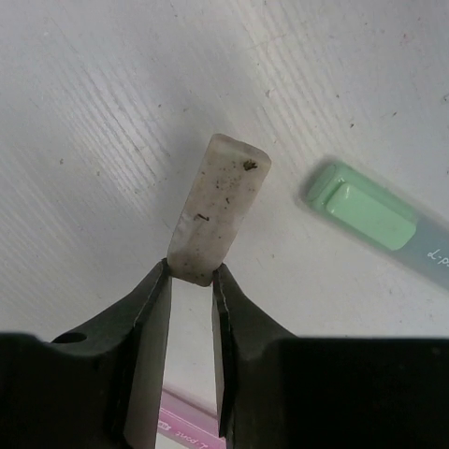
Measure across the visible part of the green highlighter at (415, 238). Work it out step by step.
Actual span ~ 2.3 cm
Edges: (401, 262), (428, 217)
Span in pixels = sqrt((428 - 401)**2 + (262 - 217)**2) = 52 px
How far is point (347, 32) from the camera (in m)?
0.137
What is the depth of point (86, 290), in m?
0.185
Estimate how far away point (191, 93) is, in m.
0.146
